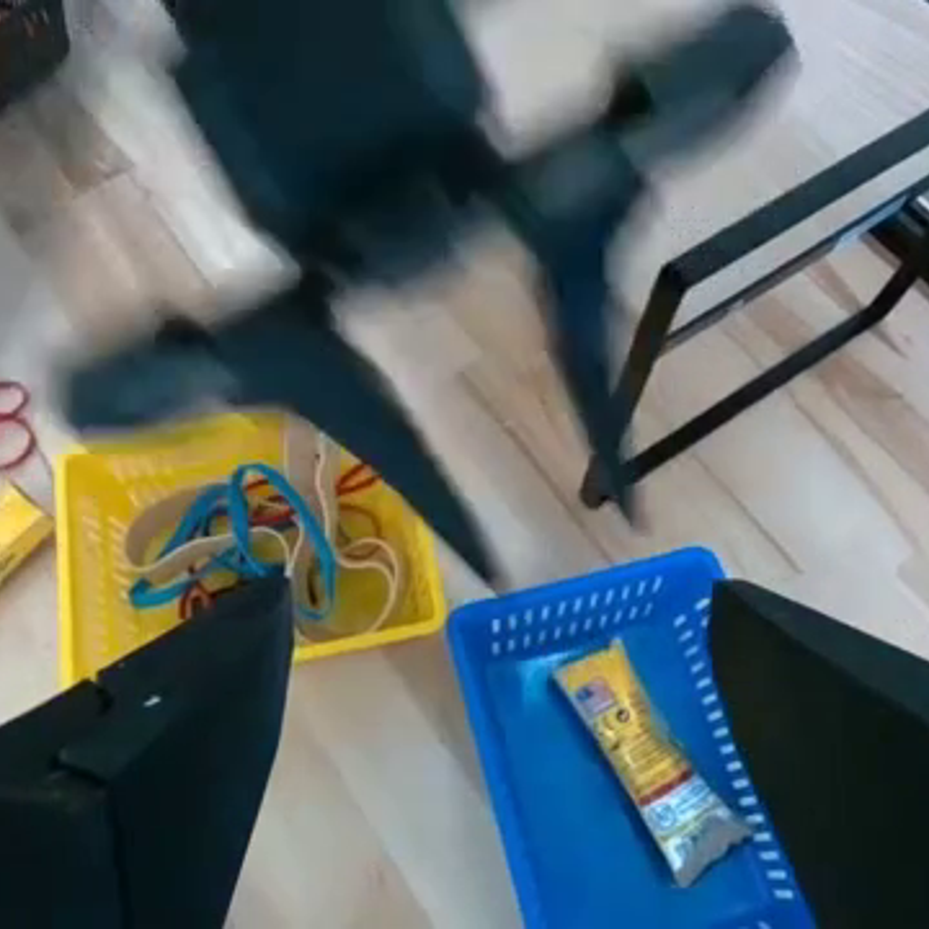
Question: Would panning the wrist camera slightly left bring the packet at pixel [695, 827] nearer the image centre?
Answer: No

Question: If someone wants to set a spoon beside the packet at pixel [695, 827] on the same side as the gripper, which side, left or right, in the camera's view should they use?
Answer: Left

